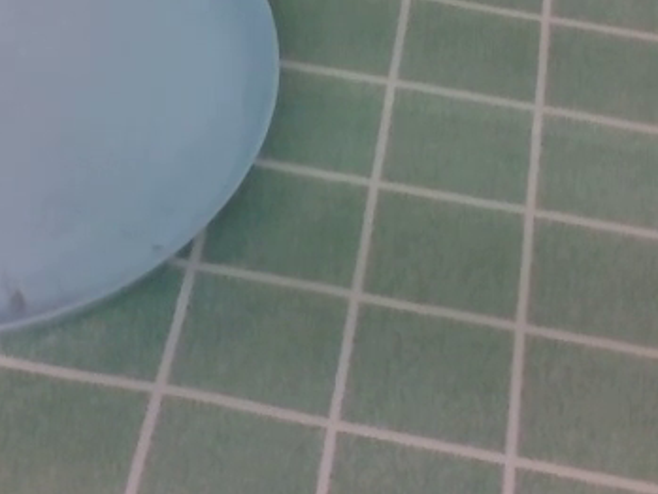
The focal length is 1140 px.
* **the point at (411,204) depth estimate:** 36cm
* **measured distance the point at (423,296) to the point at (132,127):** 11cm
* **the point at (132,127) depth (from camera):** 36cm
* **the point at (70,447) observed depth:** 31cm
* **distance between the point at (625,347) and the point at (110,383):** 15cm
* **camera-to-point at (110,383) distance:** 32cm
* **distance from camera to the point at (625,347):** 34cm
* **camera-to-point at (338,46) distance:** 39cm
